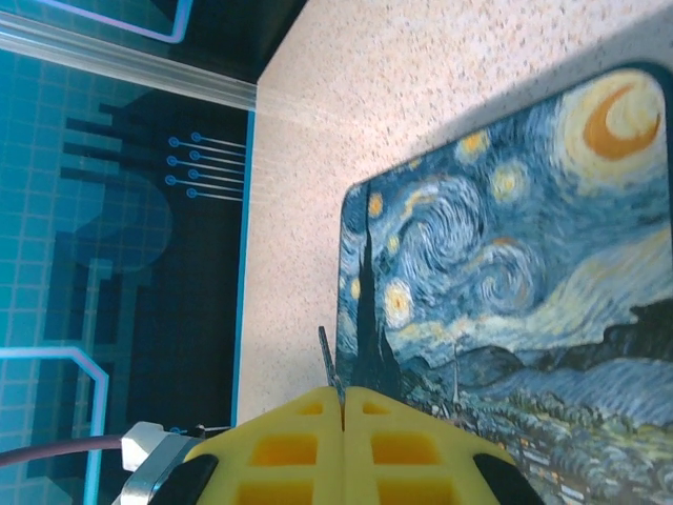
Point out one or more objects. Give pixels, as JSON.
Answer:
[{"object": "thin silvery key", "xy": [328, 363]}]

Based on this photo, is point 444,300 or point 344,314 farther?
point 344,314

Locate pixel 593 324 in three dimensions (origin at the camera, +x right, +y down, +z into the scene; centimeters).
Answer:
(6.9, 1.8, 11.0)

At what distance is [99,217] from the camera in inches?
27.48

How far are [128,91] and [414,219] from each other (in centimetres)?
74.5

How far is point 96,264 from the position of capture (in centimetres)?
69.0

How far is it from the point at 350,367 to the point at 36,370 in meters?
0.646

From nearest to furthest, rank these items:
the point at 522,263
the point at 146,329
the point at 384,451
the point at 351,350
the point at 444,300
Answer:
1. the point at 384,451
2. the point at 522,263
3. the point at 444,300
4. the point at 351,350
5. the point at 146,329

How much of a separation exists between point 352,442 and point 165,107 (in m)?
0.828

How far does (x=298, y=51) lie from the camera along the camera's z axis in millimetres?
580

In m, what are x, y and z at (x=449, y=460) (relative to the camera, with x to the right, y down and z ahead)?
(0.017, 0.031, 0.062)

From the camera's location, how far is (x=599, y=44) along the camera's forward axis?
19.2 cm

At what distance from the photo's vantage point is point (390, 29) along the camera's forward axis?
36.2cm

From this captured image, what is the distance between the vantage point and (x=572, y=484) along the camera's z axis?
0.363ft

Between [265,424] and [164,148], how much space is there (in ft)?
2.573

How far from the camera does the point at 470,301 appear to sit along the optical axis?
15.0 cm

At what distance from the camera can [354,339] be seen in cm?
22.1

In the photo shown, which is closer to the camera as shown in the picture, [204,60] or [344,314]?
[344,314]
